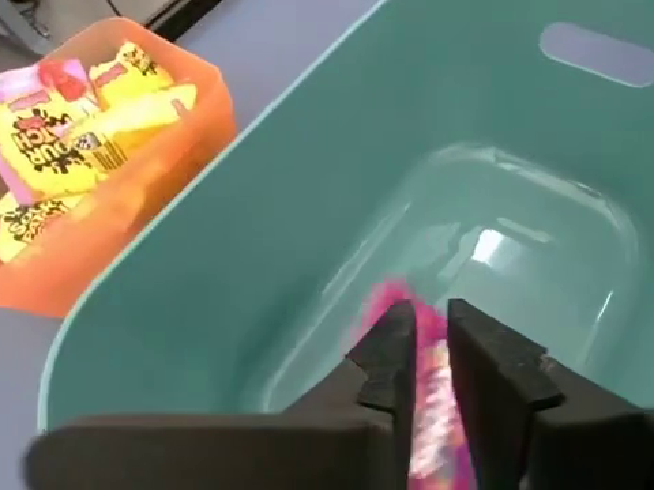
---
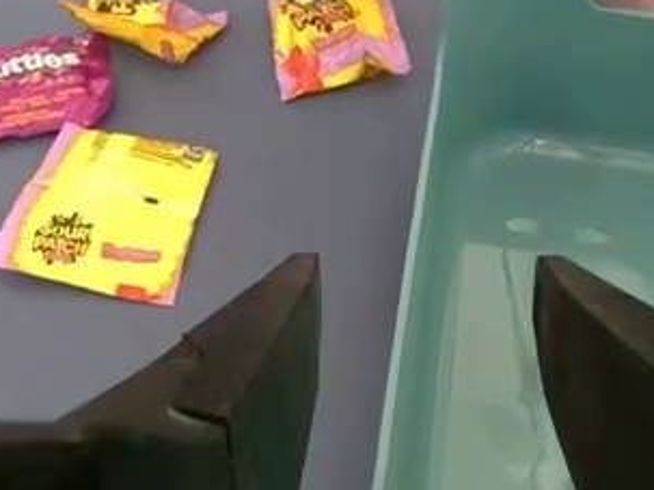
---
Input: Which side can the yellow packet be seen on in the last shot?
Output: left
